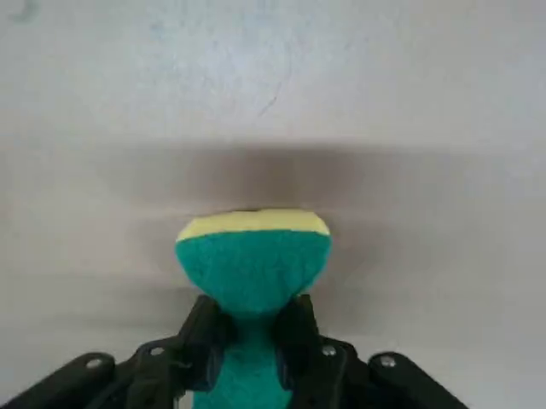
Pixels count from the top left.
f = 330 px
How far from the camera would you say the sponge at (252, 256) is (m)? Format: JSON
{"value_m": 0.13}
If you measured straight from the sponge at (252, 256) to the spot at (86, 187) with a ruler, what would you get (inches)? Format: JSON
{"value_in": 4}
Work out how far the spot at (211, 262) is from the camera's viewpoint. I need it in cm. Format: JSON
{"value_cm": 13}
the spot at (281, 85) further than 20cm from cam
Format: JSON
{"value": false}
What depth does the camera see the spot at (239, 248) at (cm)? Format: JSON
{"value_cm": 13}
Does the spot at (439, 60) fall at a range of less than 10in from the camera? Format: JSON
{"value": true}
